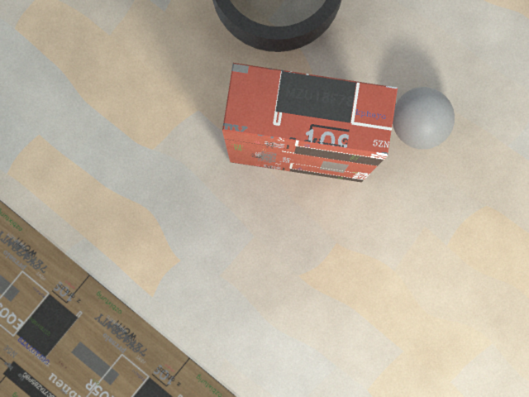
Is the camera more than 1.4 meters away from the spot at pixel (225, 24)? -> No.
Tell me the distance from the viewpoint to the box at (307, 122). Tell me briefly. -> About 0.735 meters.
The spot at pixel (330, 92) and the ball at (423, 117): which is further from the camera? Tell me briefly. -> The ball at (423, 117) sits farther back.
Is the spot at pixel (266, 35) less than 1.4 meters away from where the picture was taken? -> Yes.
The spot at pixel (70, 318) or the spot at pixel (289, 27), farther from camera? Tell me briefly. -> My answer is the spot at pixel (70, 318).
